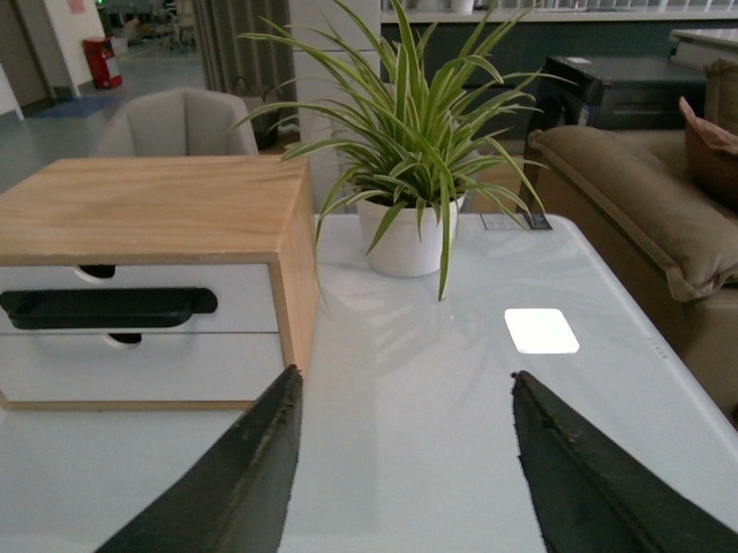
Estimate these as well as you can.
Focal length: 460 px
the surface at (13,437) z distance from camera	49.3 cm
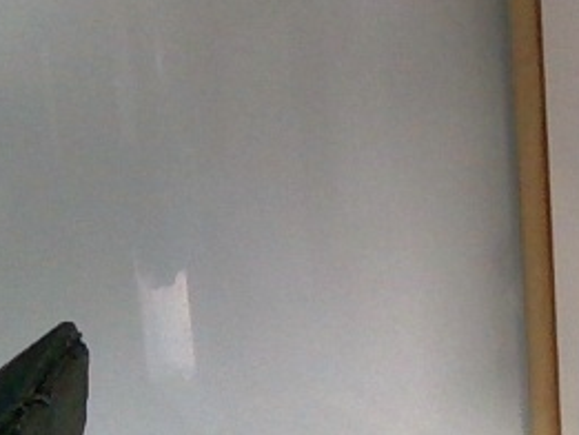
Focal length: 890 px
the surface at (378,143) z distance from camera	23.5 cm
